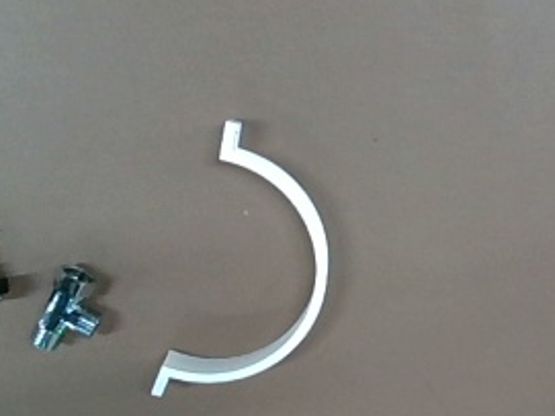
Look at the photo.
Less than 90 cm from the camera: is that where the spot at pixel (105, 70) is? Write 1 for yes and 0 for no.
1
Estimate, in the real 3D scene, the distance from the spot at pixel (99, 222) to the spot at pixel (517, 105).
~29.2 cm
Does the gap between the lens and the spot at pixel (99, 222) exceed 90 cm? Write 1 for yes and 0 for no.
0
How far is the spot at pixel (517, 105) from where the picture was taken?
~51.6 cm
How much is the distance from the spot at pixel (105, 70) to the spot at pixel (306, 400)?
~26.4 cm
Depth to the spot at pixel (470, 15), please.
~50.9 cm
Camera distance of the spot at pixel (400, 320)?
~54.9 cm
Depth reading at the spot at pixel (410, 146)?
~52.7 cm
